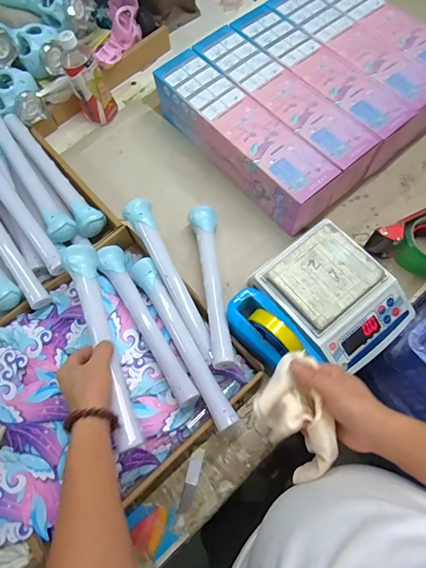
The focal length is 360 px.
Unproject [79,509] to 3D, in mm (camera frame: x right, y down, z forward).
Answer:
(-125, 211, 335)

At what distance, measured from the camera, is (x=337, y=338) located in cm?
55.6

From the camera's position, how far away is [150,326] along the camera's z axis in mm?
577

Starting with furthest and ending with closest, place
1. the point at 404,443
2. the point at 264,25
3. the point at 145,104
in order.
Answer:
the point at 145,104, the point at 264,25, the point at 404,443

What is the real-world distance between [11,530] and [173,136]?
74.6 cm

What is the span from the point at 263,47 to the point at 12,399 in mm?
782

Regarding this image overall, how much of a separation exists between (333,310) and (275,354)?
11.6 centimetres

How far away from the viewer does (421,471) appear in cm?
35.5

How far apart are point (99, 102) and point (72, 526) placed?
2.456 feet

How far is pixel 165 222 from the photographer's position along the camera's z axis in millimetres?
727

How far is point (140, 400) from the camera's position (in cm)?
55.1

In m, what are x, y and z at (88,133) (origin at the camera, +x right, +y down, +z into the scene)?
(-0.280, -0.339, 0.805)

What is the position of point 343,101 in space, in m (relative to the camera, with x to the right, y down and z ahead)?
(0.236, -0.330, 0.645)

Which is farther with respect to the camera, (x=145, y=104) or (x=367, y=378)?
(x=145, y=104)

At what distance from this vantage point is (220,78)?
0.684 meters

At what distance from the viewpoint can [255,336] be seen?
52.8 centimetres

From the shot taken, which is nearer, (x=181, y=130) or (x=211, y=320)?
(x=211, y=320)

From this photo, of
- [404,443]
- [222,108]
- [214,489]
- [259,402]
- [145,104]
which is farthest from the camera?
[145,104]

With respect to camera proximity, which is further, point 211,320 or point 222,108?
point 222,108

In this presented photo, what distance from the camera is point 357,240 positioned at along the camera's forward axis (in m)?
0.678

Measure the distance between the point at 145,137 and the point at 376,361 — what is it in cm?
66.0

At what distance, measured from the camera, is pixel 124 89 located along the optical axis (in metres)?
0.847

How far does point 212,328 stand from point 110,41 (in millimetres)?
708
